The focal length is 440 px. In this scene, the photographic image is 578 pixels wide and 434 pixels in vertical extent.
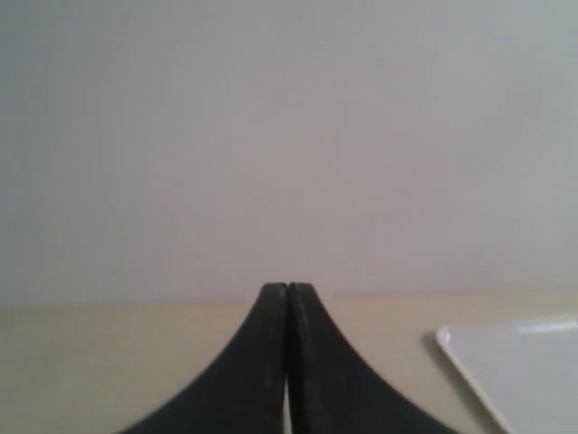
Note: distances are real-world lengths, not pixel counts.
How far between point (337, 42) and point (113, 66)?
9.67 inches

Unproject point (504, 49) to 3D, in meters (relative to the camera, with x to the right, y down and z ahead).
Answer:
(0.258, -0.175, 0.533)

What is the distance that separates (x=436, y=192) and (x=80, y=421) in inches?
19.63

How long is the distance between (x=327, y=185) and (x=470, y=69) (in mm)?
222

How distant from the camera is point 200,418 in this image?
6.1 cm

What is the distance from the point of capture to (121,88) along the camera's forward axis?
0.491 m

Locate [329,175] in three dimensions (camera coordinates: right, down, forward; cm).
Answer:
(5.4, -2.7, 57.8)

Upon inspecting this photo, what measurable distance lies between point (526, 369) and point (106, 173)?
0.555 meters

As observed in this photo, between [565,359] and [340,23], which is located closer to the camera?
[340,23]

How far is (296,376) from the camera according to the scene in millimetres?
87

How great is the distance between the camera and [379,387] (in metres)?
0.071

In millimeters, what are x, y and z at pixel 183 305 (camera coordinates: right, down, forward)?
(-144, 151, 621)

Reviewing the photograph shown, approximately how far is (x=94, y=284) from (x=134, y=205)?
135 millimetres

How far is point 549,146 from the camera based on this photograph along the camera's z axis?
60.3 centimetres

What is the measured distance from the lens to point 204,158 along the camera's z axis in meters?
0.541

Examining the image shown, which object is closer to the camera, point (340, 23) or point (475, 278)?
point (340, 23)

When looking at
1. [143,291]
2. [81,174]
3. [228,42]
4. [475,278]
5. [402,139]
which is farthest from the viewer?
[475,278]

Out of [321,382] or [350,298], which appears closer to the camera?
[321,382]

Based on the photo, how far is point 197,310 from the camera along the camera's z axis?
61.2cm

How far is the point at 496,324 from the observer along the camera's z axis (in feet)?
2.019

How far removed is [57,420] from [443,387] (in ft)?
1.349

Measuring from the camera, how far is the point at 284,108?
0.527 meters

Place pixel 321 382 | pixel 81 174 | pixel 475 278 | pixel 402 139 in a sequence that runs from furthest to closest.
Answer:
pixel 475 278
pixel 402 139
pixel 81 174
pixel 321 382
